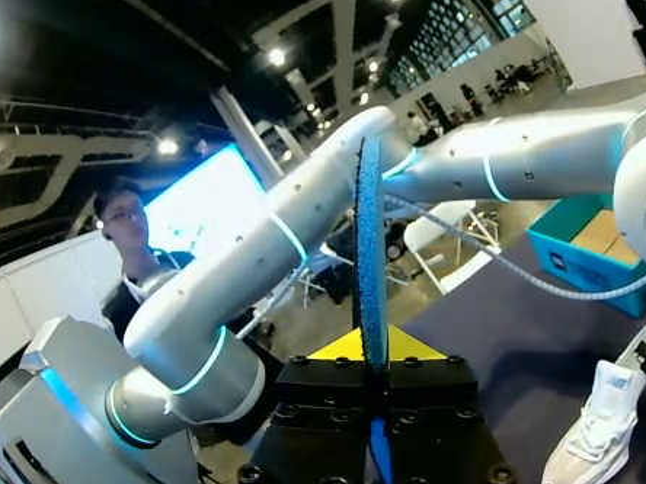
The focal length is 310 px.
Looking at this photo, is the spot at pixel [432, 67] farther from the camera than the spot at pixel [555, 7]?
yes
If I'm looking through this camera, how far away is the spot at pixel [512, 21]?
roughly 4.47 meters
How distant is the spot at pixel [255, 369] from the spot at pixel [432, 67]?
roughly 7.90 meters
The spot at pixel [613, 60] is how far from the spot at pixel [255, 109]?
roughly 7.54 meters
